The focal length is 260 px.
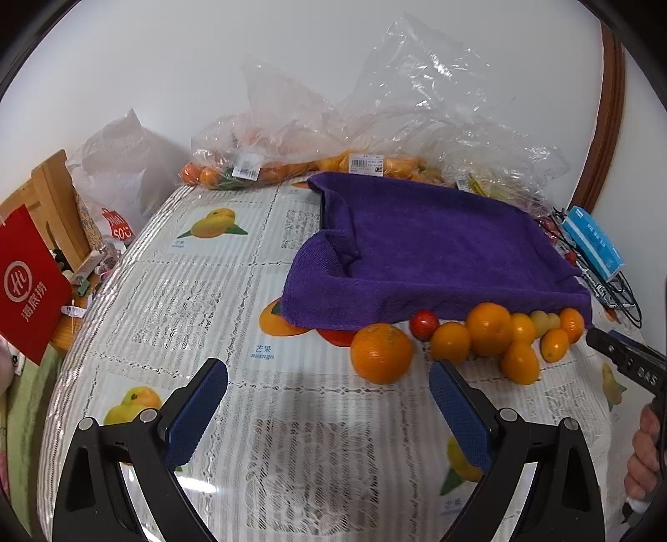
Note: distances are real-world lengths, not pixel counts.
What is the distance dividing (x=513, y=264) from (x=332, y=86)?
0.420 m

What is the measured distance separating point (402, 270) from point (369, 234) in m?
0.061

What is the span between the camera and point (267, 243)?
261 millimetres

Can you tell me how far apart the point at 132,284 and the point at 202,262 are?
8.4 cm

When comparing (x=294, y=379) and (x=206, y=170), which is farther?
(x=206, y=170)

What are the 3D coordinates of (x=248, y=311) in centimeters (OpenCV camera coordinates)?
(-6.6, 1.8, 20.2)

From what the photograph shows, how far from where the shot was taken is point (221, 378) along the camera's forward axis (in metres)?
0.100

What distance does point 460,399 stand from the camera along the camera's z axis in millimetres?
80

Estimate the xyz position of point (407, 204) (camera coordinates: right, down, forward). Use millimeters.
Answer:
(106, -117, 327)

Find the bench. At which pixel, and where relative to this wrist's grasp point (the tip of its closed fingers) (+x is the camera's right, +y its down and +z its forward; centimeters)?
(175,300), offset (-13.9, -2.5, 7.2)

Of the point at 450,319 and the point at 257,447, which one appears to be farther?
the point at 450,319

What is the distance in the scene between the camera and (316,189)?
31.6cm

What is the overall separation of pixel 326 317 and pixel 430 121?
31.6 cm

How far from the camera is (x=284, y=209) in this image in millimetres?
308

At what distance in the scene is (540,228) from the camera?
0.290m

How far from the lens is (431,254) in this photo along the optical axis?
263 mm

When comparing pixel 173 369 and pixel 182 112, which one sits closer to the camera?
pixel 173 369

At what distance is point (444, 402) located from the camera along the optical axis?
3.64 inches
